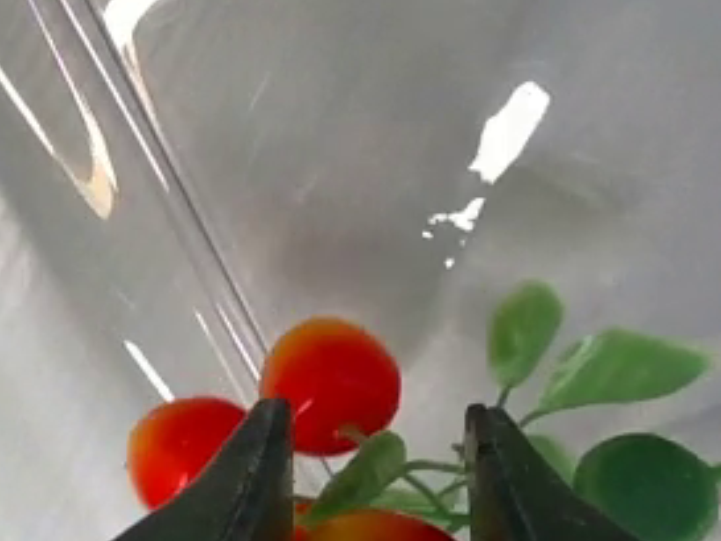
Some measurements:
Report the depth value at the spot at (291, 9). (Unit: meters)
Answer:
0.209 meters
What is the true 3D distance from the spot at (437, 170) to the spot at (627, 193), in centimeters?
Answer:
4.2 centimeters
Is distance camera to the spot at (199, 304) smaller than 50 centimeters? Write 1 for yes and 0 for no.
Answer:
1
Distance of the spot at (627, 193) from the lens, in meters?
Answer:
0.222 meters
